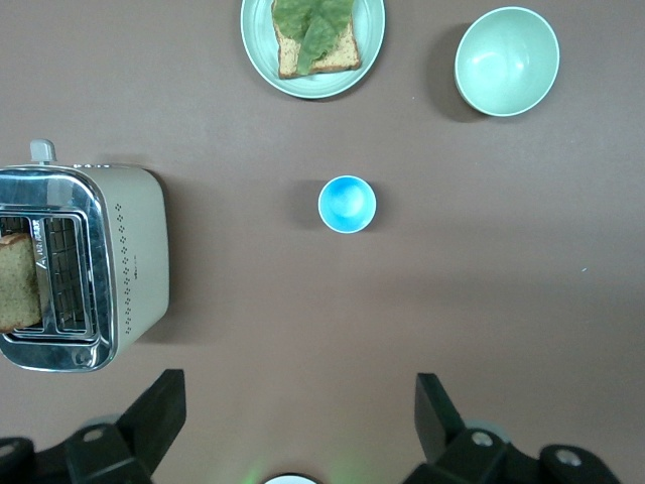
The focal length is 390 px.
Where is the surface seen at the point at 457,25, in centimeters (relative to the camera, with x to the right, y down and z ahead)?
(18.6, -31.3, 54.9)

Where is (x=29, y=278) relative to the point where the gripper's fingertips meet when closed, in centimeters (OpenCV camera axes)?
(-32.9, -2.5, 27.9)

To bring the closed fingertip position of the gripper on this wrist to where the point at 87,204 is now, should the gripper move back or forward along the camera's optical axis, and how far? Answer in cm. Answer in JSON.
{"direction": "forward", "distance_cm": 26.6}

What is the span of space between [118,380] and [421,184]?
61.1 centimetres

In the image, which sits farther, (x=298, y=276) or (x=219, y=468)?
(x=219, y=468)

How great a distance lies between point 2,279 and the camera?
1.372 ft

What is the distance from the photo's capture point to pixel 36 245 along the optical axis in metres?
0.443

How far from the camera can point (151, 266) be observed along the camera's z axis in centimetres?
54.9

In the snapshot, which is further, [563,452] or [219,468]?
[219,468]

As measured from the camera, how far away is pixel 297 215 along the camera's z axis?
611 mm

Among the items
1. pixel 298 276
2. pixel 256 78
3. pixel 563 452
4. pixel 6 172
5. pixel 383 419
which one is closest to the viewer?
pixel 563 452

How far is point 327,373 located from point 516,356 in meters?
0.318

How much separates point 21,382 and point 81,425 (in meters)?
0.127

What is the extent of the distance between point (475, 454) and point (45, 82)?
0.726m

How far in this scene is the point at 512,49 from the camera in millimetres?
537

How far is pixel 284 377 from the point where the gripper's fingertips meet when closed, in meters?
0.531

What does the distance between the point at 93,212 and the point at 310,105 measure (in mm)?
326

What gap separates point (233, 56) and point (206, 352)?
1.542 feet

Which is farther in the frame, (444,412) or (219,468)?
(219,468)

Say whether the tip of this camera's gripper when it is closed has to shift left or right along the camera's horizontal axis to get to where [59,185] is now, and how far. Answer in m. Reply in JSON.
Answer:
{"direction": "left", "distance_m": 0.280}

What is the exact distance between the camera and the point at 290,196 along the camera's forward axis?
0.605m

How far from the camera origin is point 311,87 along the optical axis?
56.3cm

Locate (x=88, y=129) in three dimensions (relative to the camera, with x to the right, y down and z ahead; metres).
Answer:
(-0.362, -0.178, 0.591)

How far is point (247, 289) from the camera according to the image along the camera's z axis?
2.090 ft

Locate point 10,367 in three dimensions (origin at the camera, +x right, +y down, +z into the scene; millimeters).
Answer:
(-551, 212, 678)

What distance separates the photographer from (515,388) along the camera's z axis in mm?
659

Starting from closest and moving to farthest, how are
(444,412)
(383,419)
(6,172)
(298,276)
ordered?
(444,412) < (6,172) < (298,276) < (383,419)
